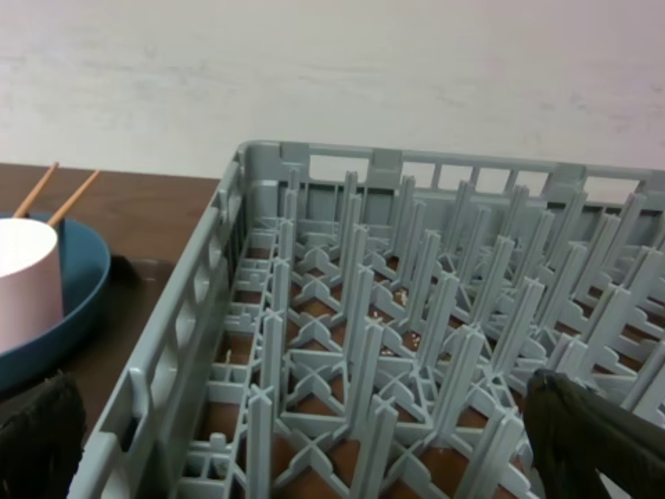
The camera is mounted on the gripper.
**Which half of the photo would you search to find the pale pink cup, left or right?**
Left.

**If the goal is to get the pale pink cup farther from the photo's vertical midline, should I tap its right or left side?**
Right.

